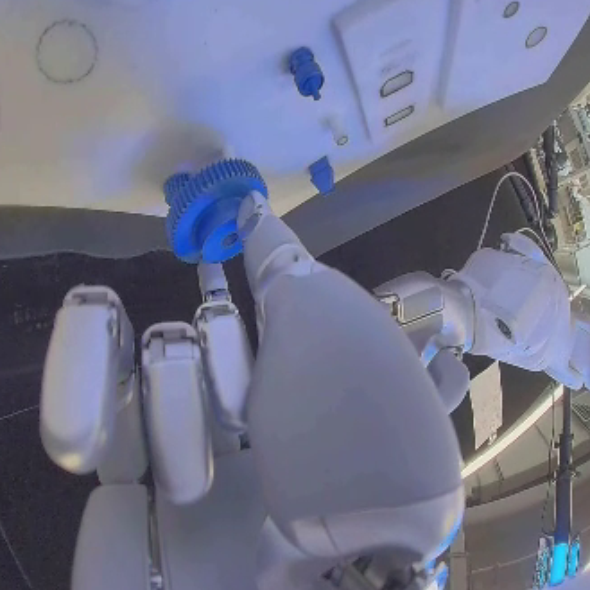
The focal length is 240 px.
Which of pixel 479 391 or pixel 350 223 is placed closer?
pixel 350 223

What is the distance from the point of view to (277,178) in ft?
0.687

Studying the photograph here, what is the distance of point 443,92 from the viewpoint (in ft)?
0.497

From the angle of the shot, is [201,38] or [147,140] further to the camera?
[147,140]

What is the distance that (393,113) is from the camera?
16.7 centimetres

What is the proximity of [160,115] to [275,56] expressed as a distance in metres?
0.061

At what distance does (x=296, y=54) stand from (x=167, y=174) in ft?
0.323

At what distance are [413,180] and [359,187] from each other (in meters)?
0.128

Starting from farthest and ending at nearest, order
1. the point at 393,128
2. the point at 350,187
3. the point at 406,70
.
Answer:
the point at 350,187 → the point at 393,128 → the point at 406,70

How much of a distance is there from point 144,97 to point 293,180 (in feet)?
0.523

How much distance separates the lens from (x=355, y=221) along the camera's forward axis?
19.38 inches

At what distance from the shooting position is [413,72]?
0.410 ft

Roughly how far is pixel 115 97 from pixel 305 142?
136 mm

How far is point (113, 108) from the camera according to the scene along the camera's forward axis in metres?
0.077

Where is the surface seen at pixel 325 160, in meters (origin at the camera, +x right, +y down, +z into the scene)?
(0.028, -0.097, 0.207)

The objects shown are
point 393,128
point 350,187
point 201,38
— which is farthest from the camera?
point 350,187

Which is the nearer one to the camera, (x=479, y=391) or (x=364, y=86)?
(x=364, y=86)

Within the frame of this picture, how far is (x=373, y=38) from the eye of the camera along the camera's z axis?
0.095m

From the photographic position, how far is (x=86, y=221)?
128mm

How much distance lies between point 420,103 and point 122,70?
0.665 feet

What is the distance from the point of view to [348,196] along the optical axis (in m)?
0.333

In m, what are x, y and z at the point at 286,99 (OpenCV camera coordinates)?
(-0.004, -0.092, 0.126)

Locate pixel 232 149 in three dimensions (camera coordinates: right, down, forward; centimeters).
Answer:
(-4.1, -7.8, 14.8)
